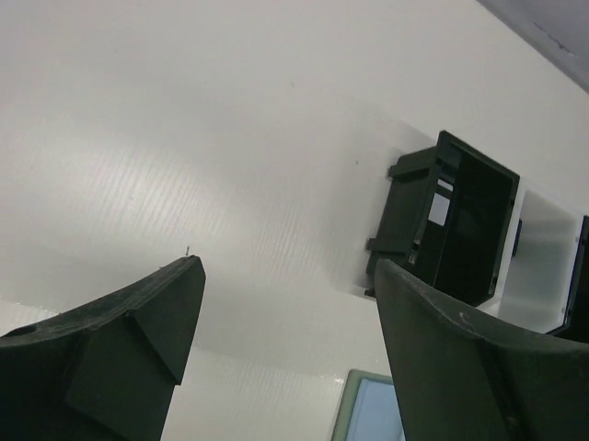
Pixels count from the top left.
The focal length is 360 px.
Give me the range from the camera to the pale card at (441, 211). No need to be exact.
18in

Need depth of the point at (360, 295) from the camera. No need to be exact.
16in

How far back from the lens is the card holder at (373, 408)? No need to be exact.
16in

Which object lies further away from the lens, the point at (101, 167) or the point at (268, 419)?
the point at (268, 419)

